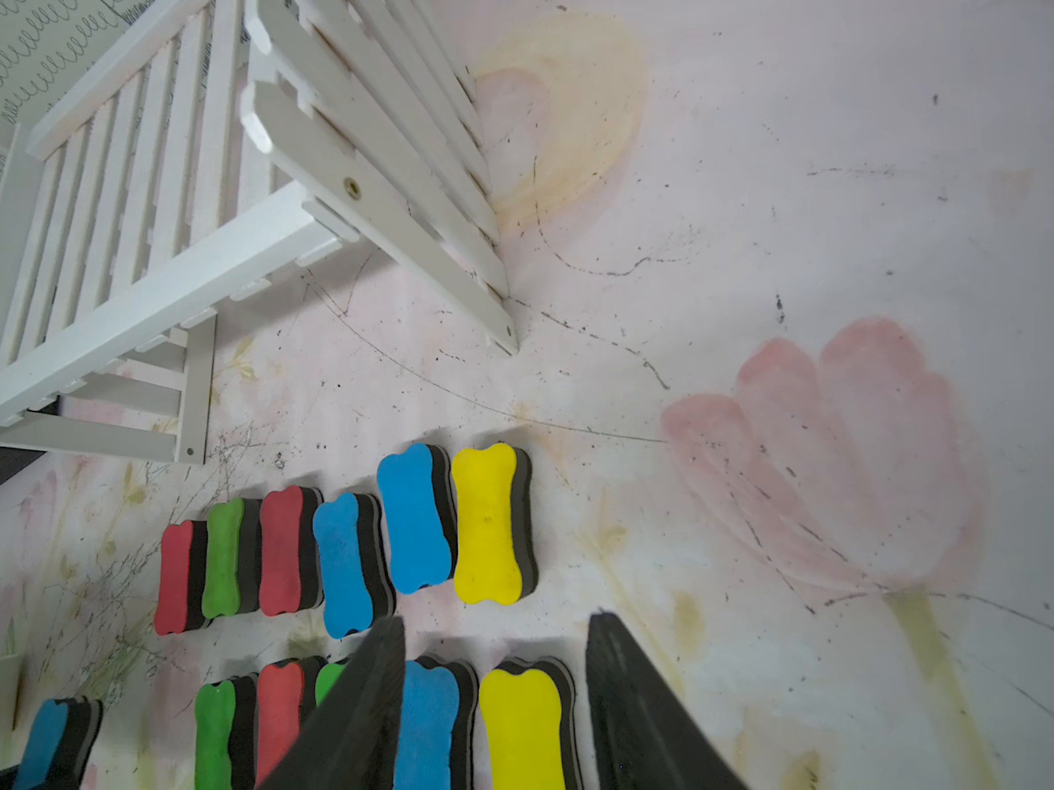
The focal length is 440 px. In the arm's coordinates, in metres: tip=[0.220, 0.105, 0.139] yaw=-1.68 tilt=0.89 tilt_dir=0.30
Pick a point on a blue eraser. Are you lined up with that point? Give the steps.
Blue eraser: at (415, 489)
Where the gripper would land if lowered vertically: (617, 592)
Gap right in the picture ≈ -0.102 m
Gap up in the picture ≈ 0.046 m
Picture right, in the arm's axes = (cos(yaw), sin(yaw)) = (cos(-1.68), sin(-1.68)) = (-0.109, -0.994)
Picture up, in the arm's axes = (-sin(yaw), cos(yaw)) = (0.994, -0.109)
Move = gap right × picture right + gap up × picture up = -0.102 × (-0.109, -0.994) + 0.046 × (0.994, -0.109) = (0.057, 0.096) m
Target = tip + move = (0.220, 0.105) + (0.057, 0.096) = (0.277, 0.201) m
Length of the move = √(0.057² + 0.096²) = 0.112 m
Lined up (within 0.02 m)? 0.112 ≥ 0.02, so no
